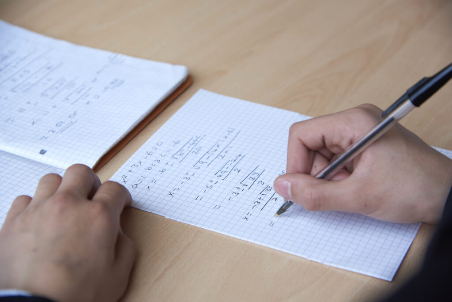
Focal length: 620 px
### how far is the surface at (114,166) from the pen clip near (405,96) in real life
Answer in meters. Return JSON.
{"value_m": 0.222}

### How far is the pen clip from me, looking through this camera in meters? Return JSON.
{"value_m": 0.390}

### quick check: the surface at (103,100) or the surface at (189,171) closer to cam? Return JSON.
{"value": "surface at (189,171)"}

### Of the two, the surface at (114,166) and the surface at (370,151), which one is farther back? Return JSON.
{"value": "surface at (114,166)"}

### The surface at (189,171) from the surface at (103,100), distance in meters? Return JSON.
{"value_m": 0.129}

